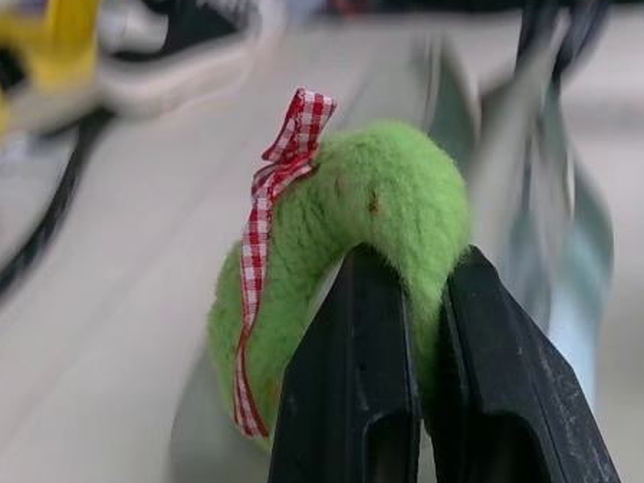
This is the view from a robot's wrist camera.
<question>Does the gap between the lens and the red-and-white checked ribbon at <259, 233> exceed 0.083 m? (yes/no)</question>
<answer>yes</answer>
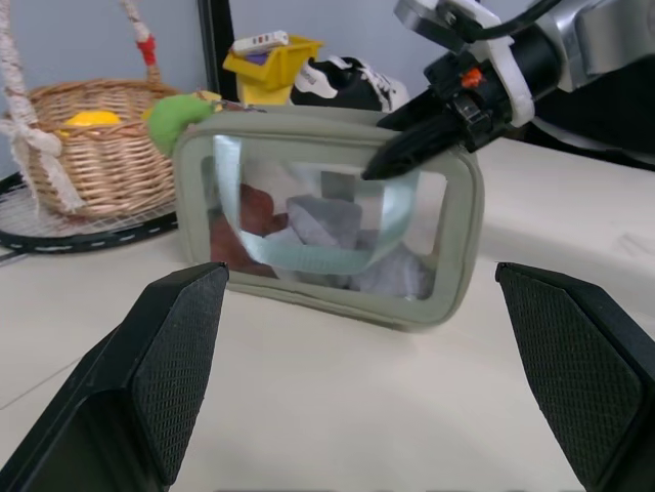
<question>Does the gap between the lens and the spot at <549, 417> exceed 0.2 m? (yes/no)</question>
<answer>no</answer>
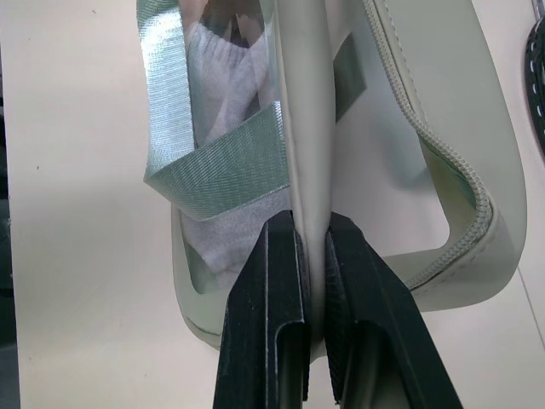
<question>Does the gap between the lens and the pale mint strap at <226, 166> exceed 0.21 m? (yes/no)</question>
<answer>no</answer>
